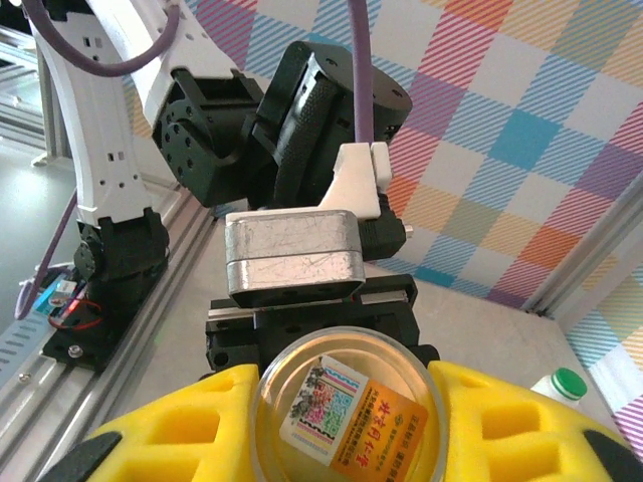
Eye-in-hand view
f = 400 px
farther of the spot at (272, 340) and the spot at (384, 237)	The spot at (272, 340).
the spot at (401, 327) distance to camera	17cm.
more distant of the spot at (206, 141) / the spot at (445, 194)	The spot at (445, 194).
